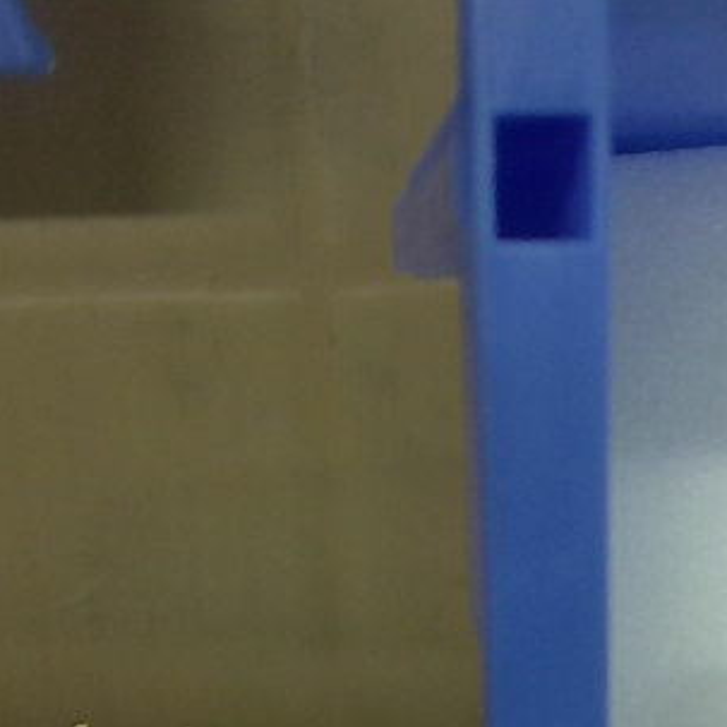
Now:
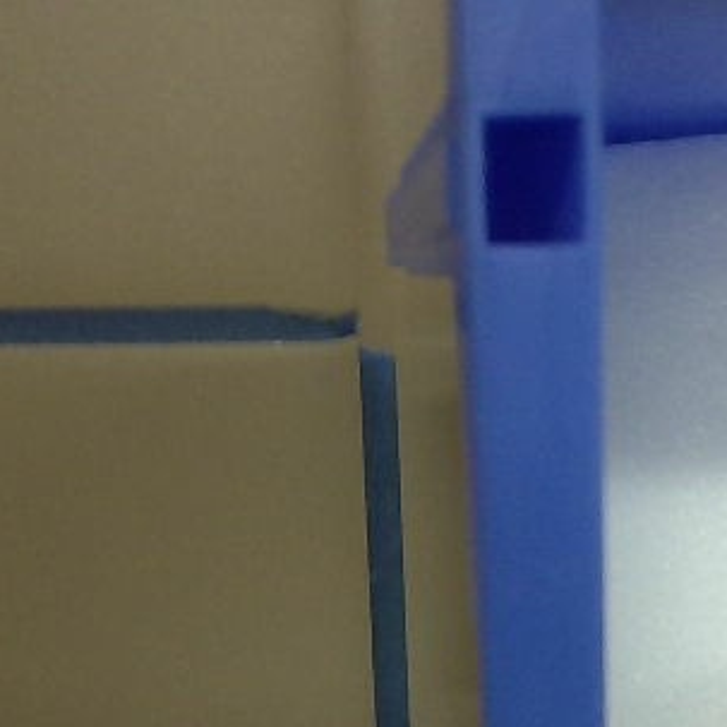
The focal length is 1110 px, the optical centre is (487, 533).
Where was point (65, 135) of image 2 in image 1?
out of view
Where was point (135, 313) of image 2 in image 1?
out of view
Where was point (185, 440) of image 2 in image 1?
out of view
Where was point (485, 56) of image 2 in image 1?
moved
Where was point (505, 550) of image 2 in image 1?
moved
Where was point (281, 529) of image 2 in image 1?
out of view
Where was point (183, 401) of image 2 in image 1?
out of view
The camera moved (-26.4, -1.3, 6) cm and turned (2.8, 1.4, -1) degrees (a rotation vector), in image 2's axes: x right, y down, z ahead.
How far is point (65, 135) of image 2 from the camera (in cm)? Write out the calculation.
Same point in image 1: out of view, so can't triangulate
Depth by eye ≈ 29.2 cm
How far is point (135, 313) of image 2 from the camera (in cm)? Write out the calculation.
Same point in image 1: out of view, so can't triangulate
Depth by eye ≈ 30.3 cm
